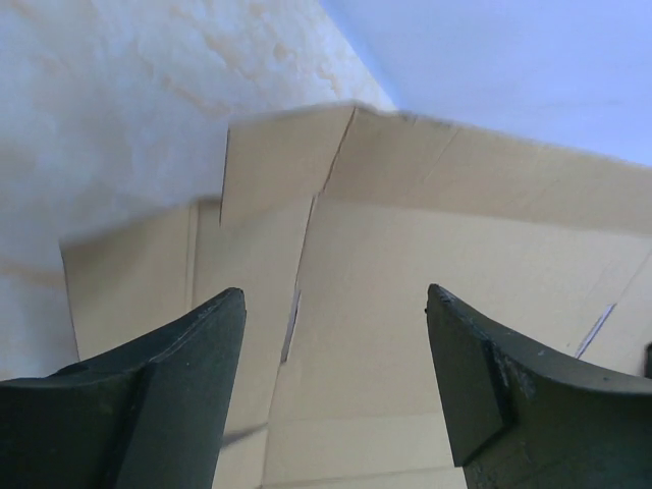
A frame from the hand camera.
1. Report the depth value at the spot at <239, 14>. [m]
0.316
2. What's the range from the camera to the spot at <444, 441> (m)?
0.313
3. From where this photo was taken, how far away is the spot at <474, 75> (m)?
0.491
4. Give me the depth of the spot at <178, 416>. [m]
0.089
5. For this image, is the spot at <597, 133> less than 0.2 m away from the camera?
no
